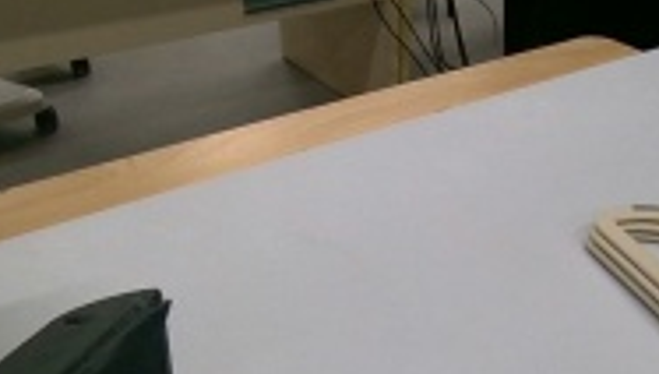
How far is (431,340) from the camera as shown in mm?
351

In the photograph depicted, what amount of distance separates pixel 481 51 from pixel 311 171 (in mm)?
1629

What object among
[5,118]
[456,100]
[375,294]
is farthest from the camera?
[5,118]

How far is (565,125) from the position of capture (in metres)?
0.546

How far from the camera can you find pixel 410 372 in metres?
0.333

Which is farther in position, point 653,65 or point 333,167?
point 653,65

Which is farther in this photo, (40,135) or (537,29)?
(40,135)

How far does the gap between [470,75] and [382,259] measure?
1.011 ft

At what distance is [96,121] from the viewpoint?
6.381 feet

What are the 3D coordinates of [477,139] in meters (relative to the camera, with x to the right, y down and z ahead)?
(0.104, -0.033, 0.531)

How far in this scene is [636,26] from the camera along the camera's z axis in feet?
4.701

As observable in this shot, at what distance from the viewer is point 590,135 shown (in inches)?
20.88

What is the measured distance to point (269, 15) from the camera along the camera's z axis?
1653 mm

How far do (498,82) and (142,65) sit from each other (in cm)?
174.5

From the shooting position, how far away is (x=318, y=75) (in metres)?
2.143

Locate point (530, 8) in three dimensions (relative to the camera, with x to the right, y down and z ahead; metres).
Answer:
(0.405, -0.355, 1.535)

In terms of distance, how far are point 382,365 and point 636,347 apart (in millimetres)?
120

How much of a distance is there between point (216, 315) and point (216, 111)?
5.371 feet

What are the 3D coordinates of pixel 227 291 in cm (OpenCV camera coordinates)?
(-5.0, 5.3, 39.1)

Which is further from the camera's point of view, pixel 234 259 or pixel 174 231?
pixel 174 231

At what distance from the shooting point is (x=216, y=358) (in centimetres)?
34.8

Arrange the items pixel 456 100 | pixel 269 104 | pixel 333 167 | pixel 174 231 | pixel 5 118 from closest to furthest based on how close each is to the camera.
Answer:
1. pixel 174 231
2. pixel 333 167
3. pixel 456 100
4. pixel 5 118
5. pixel 269 104

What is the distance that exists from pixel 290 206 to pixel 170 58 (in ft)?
6.312
